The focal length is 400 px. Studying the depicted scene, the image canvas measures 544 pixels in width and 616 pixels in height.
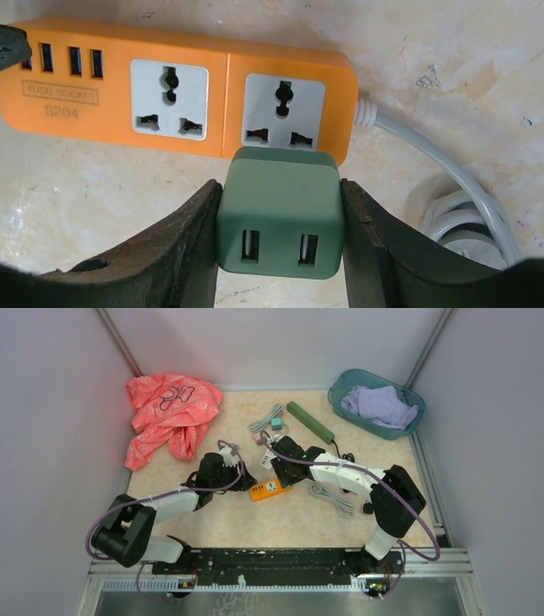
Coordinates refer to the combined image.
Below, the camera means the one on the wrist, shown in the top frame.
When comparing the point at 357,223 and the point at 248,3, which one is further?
the point at 248,3

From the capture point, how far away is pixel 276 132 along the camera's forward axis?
17.5cm

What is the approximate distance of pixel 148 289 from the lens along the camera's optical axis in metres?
0.065

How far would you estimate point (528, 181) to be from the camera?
0.675ft

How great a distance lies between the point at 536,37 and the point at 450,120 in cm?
5.4

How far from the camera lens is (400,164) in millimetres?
209

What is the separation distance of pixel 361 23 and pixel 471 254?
0.123 metres

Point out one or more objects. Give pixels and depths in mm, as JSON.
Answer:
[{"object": "orange power strip", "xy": [174, 96], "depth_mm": 178}]

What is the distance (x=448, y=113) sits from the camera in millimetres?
195

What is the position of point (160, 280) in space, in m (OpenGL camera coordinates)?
(-0.019, -0.022, -0.072)

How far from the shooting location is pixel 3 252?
25.9 centimetres

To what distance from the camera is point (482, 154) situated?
0.202m

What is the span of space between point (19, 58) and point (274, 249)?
11.5cm

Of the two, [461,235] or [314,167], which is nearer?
[314,167]

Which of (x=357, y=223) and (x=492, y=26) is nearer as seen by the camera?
(x=357, y=223)

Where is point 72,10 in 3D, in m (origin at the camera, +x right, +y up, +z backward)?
(-0.096, 0.069, -0.192)

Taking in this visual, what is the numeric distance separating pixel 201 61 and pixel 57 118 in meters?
0.073

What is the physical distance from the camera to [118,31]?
7.01 inches
